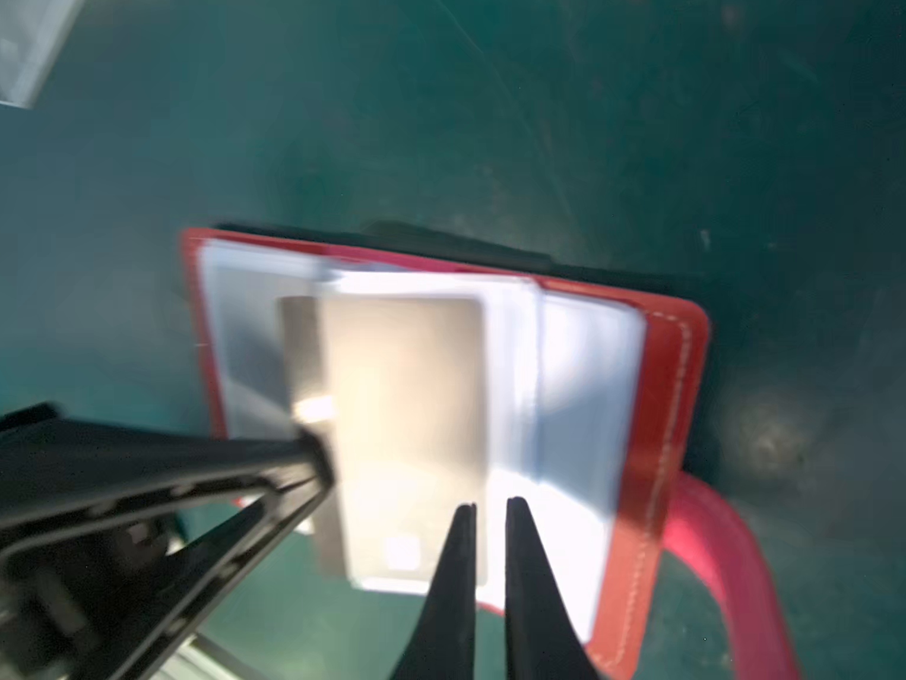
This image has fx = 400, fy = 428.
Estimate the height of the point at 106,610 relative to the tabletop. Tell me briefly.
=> Its height is 62 millimeters.
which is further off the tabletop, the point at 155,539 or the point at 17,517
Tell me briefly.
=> It's the point at 17,517.
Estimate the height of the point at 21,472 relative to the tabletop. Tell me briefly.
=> It's 65 millimeters up.
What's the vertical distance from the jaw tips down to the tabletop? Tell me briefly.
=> I'd estimate 24 millimeters.
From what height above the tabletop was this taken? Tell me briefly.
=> The camera is at 96 millimeters.
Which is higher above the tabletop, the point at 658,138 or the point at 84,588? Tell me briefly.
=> The point at 84,588 is higher.
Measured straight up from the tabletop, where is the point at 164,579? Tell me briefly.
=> It's 52 millimeters up.
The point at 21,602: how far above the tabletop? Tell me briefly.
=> Its height is 73 millimeters.
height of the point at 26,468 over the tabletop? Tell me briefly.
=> It's 64 millimeters up.
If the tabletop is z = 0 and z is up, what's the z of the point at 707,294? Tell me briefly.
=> It's 0 millimeters up.
